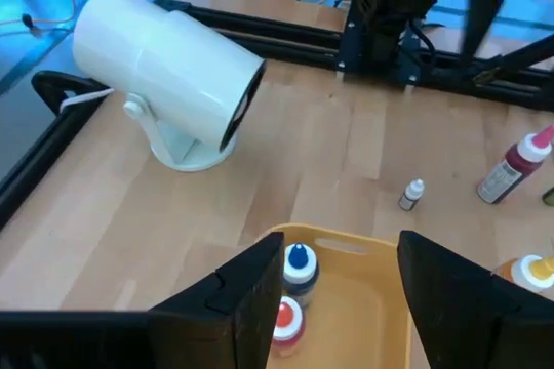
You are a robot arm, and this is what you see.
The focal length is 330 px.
Sweeping your eyes across this photo in one direction, from which side, left or right, should you start so that the blue-capped bottle at (302, 264) is seen before the red-capped food coloring bottle at (527, 154)?
Options: left | right

left

To start with the rightmost of the two items in the image, which should the arm pick up, the blue-capped bottle at (302, 264) or the red-capped food coloring bottle at (527, 154)?
Options: the blue-capped bottle | the red-capped food coloring bottle

the red-capped food coloring bottle

